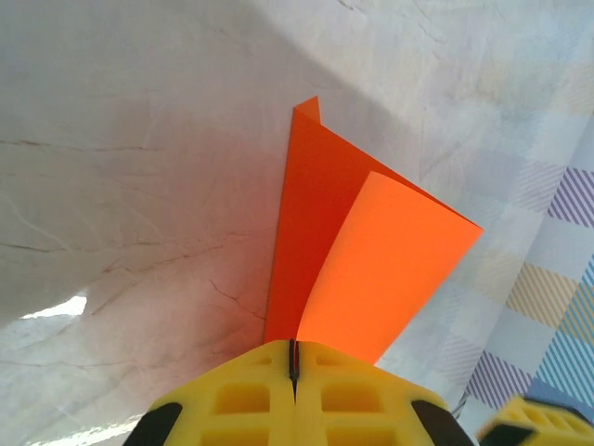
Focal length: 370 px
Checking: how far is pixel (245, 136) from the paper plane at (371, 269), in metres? Around 0.067m
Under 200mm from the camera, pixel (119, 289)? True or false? True
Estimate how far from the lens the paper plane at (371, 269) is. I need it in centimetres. Around 13.6cm
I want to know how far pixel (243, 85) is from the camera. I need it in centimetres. Around 10.4cm
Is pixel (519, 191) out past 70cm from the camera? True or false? False
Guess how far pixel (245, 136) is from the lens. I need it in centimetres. Around 11.1cm
